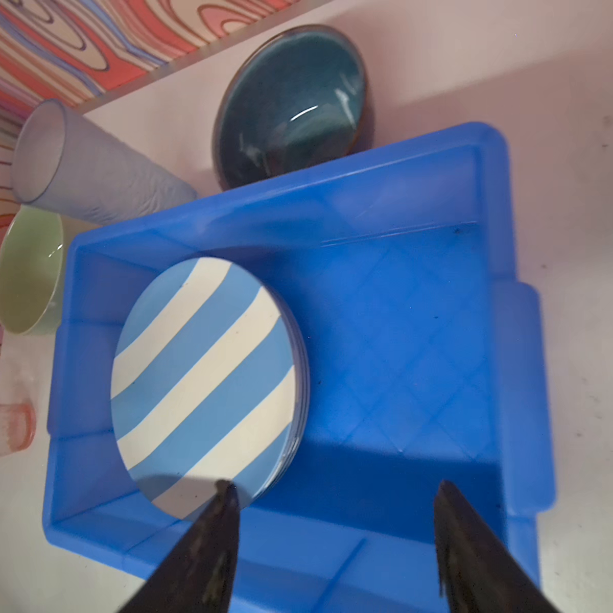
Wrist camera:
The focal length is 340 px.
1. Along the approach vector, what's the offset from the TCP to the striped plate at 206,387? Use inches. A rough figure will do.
about 7 in
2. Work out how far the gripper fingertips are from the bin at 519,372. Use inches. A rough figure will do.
about 4 in
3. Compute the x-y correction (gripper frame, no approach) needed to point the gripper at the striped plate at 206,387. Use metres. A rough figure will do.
left by 0.11 m and down by 0.10 m
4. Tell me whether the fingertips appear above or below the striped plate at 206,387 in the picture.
below
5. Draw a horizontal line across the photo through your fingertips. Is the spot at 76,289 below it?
no
